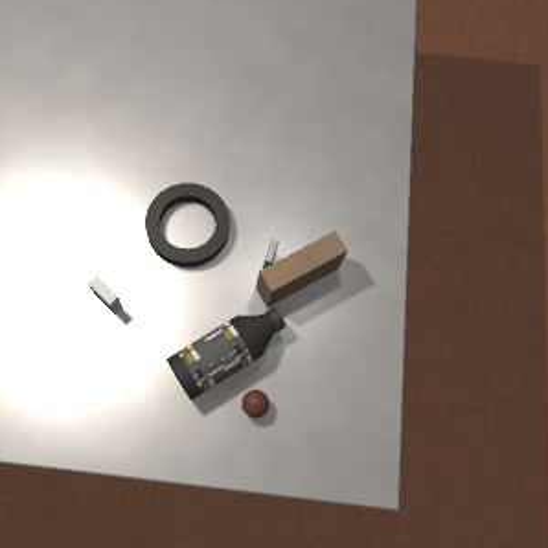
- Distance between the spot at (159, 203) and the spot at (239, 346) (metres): 0.230
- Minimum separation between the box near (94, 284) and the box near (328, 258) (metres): 0.176
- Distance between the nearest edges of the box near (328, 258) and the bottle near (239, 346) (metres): 0.008
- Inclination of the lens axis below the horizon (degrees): 72
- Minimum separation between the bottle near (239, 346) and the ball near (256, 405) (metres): 0.028
